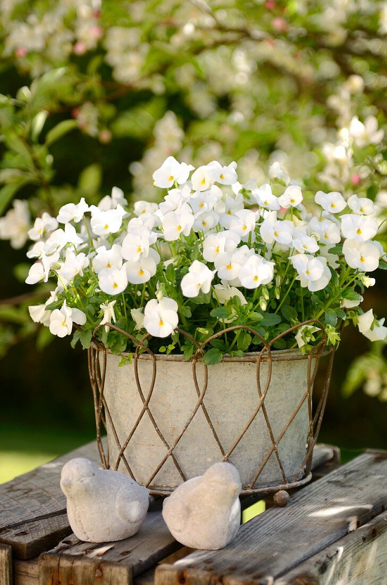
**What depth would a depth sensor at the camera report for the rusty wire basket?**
The depth is 105.9 cm.

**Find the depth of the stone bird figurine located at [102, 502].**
The depth is 100.0 cm.

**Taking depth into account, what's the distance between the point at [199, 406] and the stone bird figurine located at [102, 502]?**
The distance is about 13.9 cm.

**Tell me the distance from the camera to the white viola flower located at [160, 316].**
The camera is 100.3 cm from the white viola flower located at [160, 316].

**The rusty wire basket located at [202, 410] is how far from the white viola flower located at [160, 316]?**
Roughly 11.9 cm in a straight line.

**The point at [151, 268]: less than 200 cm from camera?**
Yes

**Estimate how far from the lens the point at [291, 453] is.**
It's roughly 112.0 cm from the lens.

